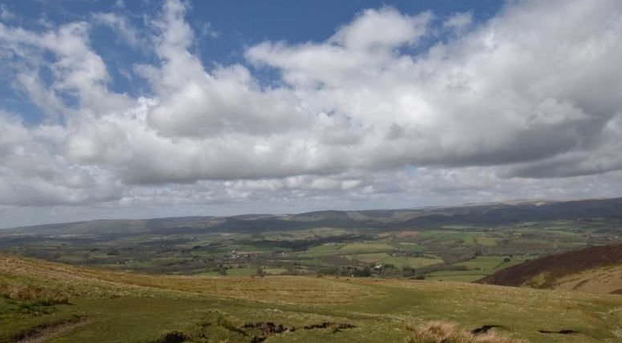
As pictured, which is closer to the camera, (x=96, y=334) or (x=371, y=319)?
(x=96, y=334)

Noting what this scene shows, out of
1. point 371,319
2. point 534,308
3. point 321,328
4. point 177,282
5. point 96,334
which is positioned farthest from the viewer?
point 177,282

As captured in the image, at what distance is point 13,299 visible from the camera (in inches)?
1017

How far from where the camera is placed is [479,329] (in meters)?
32.8

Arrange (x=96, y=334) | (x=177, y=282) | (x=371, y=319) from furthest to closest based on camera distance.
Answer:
1. (x=177, y=282)
2. (x=371, y=319)
3. (x=96, y=334)

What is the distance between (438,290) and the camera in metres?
62.7

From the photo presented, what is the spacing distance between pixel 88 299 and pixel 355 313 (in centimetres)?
2238

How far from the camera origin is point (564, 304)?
1998 inches

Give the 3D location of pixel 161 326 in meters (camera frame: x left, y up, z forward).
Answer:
(8.67, -9.01, 23.81)

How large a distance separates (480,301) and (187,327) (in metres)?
40.3

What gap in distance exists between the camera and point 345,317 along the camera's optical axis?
34.6 metres

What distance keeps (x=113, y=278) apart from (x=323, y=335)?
38.3 m

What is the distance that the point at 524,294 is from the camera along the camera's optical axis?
2337 inches

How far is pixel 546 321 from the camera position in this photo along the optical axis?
38447 millimetres

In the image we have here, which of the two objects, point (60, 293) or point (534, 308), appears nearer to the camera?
point (60, 293)

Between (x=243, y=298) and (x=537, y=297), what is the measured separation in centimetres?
4032

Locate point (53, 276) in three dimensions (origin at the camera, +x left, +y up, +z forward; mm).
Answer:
(26156, -10682, 41630)

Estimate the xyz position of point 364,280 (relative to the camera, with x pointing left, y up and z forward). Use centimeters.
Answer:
(-980, -2013, 7584)

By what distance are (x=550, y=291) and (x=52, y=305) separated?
218ft

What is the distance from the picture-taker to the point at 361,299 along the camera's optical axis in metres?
51.2

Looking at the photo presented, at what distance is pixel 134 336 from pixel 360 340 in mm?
12527

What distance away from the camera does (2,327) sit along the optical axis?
20.4 metres

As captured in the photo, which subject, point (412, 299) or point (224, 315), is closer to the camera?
point (224, 315)
